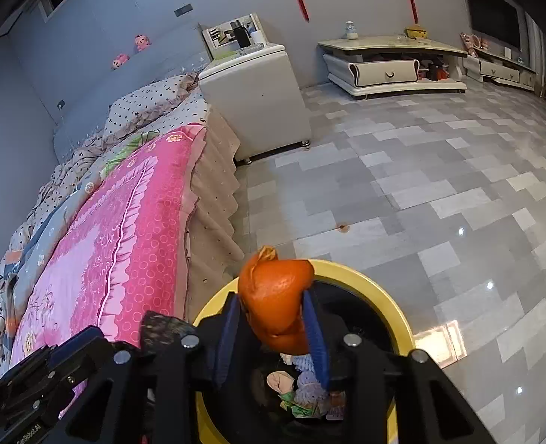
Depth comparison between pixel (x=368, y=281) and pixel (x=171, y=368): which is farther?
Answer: Pixel (x=368, y=281).
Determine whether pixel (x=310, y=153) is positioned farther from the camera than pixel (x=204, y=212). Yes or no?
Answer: Yes.
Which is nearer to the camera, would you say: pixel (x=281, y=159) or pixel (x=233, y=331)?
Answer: Pixel (x=233, y=331).
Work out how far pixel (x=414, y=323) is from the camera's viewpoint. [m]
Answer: ~0.546 metres.
